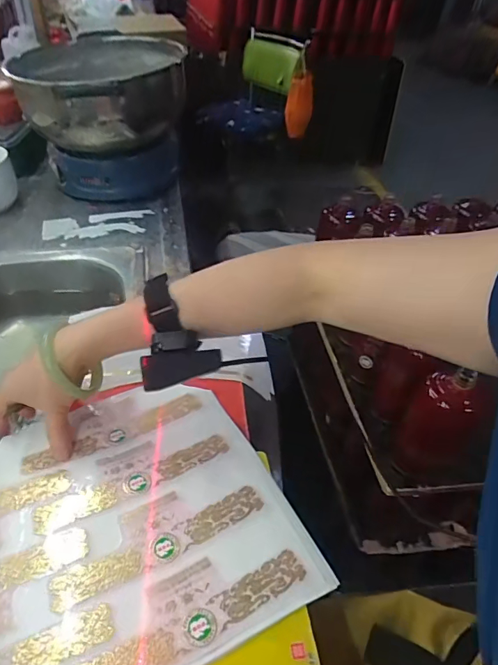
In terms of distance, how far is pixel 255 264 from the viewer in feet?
1.234

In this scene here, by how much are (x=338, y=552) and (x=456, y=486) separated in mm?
417

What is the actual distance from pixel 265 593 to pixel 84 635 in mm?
140

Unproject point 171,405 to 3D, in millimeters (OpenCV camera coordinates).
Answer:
(-87, 82, 471)

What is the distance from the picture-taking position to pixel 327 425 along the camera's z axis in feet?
3.002

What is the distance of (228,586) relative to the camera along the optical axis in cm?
33.1

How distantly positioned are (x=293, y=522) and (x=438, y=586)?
2.532ft

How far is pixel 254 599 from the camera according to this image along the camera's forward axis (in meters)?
0.326

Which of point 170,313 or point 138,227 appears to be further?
point 138,227

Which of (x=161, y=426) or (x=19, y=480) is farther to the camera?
(x=161, y=426)

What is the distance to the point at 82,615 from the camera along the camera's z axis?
1.012ft

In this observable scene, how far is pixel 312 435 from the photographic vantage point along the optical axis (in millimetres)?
1047

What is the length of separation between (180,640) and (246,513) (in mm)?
112

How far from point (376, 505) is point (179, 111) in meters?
0.855

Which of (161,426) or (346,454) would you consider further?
(346,454)

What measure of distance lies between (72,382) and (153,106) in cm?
63.6

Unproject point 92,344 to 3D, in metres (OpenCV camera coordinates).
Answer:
(-0.137, 0.011, 0.370)

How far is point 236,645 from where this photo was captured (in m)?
0.301

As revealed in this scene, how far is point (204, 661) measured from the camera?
29.1 cm

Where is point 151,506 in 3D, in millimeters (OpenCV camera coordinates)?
(-88, 158, 374)

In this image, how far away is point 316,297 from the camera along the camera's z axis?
35.4 centimetres

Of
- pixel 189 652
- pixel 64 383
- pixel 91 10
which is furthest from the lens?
pixel 91 10

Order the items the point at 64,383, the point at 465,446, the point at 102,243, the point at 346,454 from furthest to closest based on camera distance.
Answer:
the point at 346,454, the point at 102,243, the point at 465,446, the point at 64,383
